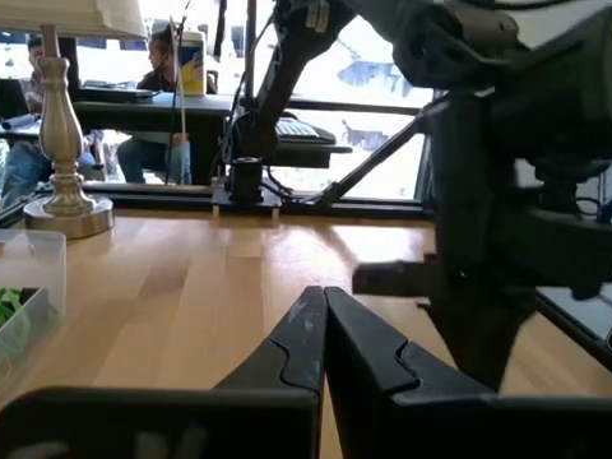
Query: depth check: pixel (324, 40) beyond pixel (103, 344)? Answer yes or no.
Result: yes
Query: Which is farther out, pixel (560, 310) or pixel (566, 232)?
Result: pixel (560, 310)
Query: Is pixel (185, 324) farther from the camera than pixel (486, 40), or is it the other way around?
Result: pixel (185, 324)
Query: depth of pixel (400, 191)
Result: 85 cm
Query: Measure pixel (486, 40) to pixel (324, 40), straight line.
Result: 26 cm
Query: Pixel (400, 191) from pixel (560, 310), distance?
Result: 40 cm
